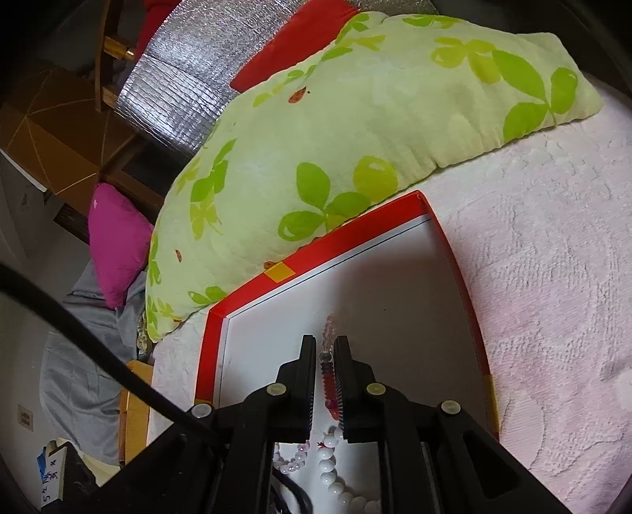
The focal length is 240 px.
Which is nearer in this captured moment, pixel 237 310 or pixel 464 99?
pixel 464 99

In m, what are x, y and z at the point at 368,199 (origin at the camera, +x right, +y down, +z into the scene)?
(0.039, -0.065, 0.190)

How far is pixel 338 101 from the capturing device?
0.472 feet

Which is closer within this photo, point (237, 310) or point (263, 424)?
point (263, 424)

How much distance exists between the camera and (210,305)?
1.215 feet

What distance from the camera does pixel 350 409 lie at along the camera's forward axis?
0.234 feet

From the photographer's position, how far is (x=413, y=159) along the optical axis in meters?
0.158

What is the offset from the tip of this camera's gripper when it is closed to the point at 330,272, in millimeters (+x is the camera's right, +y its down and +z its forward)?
(7, -42, 66)

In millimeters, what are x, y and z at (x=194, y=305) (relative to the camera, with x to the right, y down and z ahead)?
(-195, 42, 342)

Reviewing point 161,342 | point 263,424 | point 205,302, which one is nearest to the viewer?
point 263,424

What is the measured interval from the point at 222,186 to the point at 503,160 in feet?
0.866

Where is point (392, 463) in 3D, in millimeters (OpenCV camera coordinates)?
(18, 46, 45)

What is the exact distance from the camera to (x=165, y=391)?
37.1cm

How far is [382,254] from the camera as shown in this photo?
0.552ft

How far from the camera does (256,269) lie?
10.51 inches

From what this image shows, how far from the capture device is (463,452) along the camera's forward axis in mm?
45

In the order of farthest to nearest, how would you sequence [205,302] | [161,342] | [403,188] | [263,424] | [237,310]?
[161,342] → [205,302] → [237,310] → [403,188] → [263,424]

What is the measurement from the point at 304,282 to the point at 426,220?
11.3cm

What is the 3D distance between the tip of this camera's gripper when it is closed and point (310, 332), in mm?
55

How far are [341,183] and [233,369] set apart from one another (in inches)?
8.26

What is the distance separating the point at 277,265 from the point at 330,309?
6.4cm

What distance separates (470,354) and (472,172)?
0.138 m

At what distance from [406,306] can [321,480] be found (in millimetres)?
125

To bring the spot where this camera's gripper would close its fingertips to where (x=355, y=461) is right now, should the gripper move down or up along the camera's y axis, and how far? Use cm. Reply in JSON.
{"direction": "down", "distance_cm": 7.2}

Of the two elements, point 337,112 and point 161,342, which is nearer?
point 337,112

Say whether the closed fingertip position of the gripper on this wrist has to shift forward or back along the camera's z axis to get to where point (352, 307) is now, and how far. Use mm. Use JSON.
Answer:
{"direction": "forward", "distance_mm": 39}

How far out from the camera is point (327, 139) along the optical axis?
16.1 cm
